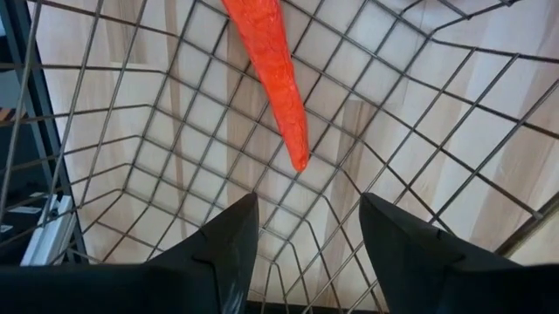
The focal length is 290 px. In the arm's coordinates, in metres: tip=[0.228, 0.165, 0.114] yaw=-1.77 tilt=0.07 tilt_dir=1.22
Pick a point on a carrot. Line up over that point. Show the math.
Carrot: at (257, 17)
Spot straight below the gripper: (305, 138)
Gap right in the picture ≈ -0.030 m
Gap up in the picture ≈ 0.074 m
Picture right, in the arm's axes = (cos(yaw), sin(yaw)) = (cos(-1.77), sin(-1.77)) = (-0.198, -0.980)
Picture up, in the arm's axes = (-sin(yaw), cos(yaw)) = (0.980, -0.198)
Move = gap right · picture right + gap up · picture up = -0.030 · (-0.198, -0.980) + 0.074 · (0.980, -0.198) = (0.078, 0.015) m
New position = tip + move = (0.228, 0.165) + (0.078, 0.015) = (0.306, 0.180) m
Distance to move = √(0.078² + 0.015²) = 0.079 m
Already lined up (within 0.02 m)? 0.079 ≥ 0.02, so no
